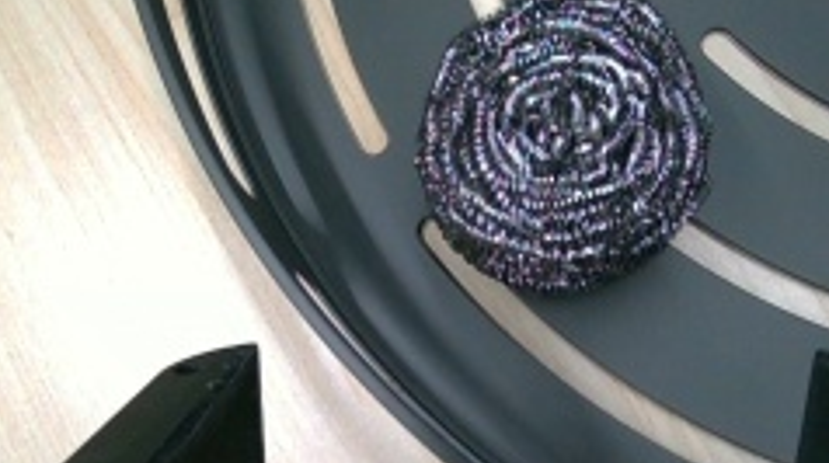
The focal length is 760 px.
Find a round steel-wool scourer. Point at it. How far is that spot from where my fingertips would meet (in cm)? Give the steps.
Where the fingertips would meet: pixel (515, 377), depth ≈ 11.2 cm
Round steel-wool scourer: pixel (562, 161), depth ≈ 14.1 cm
Forward = object depth − fingertip depth = 14.1 − 11.2 = 2.9 cm
Right of the fingertips ≈ 1.1 cm
Down from the fingertips ≈ -3.8 cm
Total distance = √(forward² + right² + down²) = √(2.9² + 1.1² + (-3.8)²) = 4.9 cm
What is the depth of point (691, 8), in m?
0.183
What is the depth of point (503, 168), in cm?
14.4
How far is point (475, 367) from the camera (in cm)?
17.9
